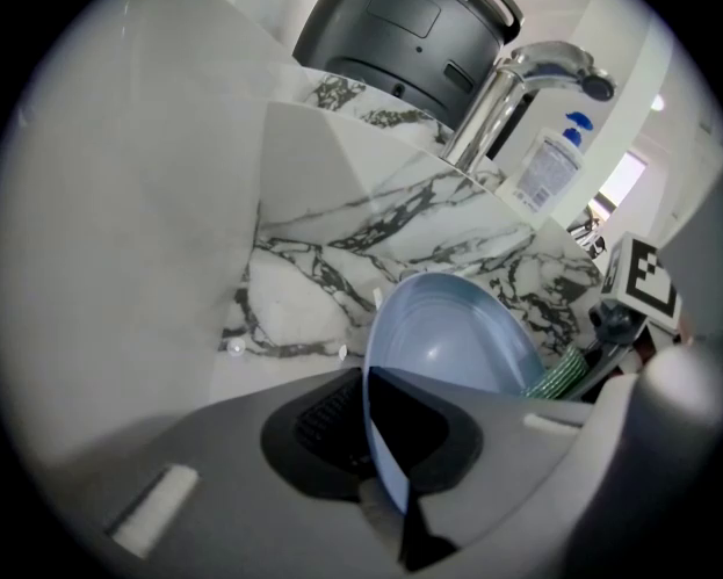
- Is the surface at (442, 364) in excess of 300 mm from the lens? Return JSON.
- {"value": false}
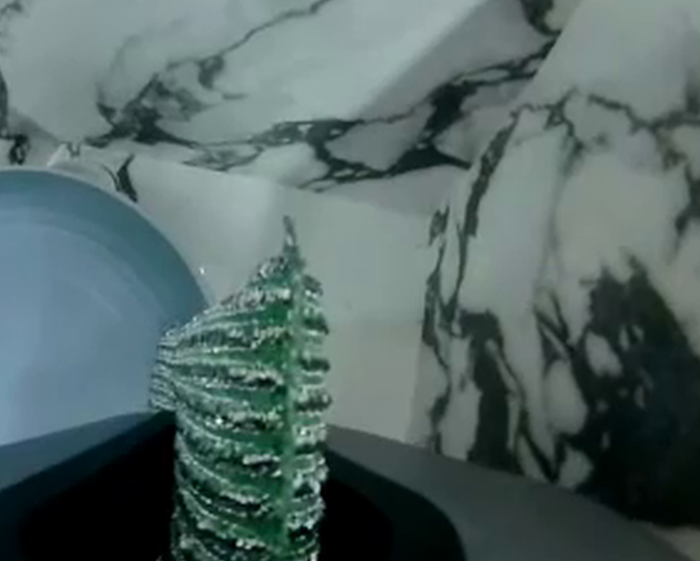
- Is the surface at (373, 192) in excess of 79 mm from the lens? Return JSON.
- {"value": true}
